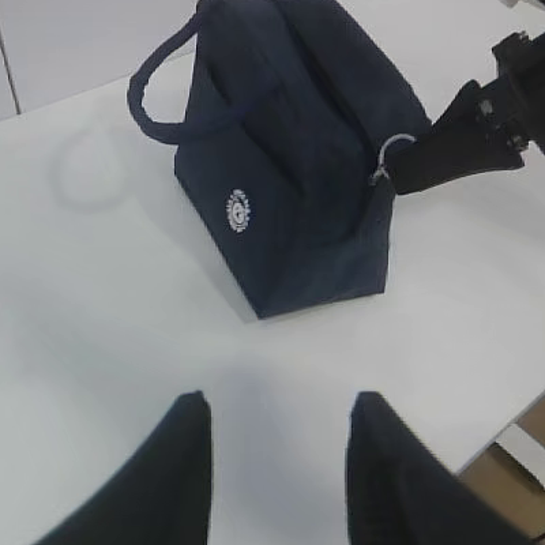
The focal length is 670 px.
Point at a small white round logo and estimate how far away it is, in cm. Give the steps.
Position in the image: (236, 211)
Edges: (238, 190), (238, 232)
Apparent size = 232 - 190 = 42 px
True size ≈ 3.5 cm
Distance = focal length · true size / apparent size = 670 · 3.5 / 42 = 55.8 cm
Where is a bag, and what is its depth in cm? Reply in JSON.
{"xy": [288, 151], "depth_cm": 47.1}
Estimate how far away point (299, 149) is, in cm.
46.0
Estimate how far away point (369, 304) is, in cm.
56.9
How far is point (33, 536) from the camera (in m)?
0.427
